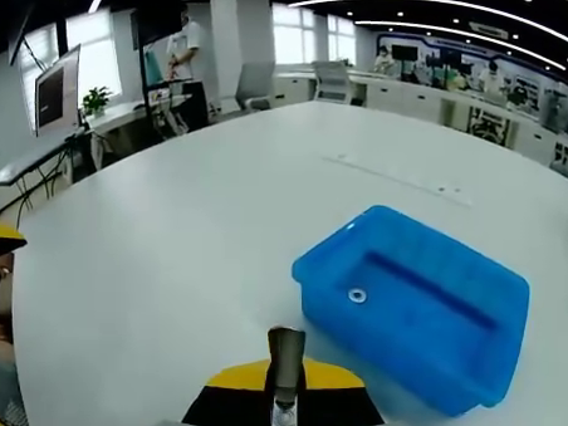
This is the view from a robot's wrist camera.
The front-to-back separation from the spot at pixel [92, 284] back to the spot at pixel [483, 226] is 57mm.
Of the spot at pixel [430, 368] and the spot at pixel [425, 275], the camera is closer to the spot at pixel [430, 368].
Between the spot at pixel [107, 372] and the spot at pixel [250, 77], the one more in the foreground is the spot at pixel [107, 372].
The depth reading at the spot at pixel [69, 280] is 236mm.
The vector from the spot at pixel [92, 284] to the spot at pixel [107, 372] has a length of 121mm.
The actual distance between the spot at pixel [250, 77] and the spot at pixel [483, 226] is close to 2315mm.
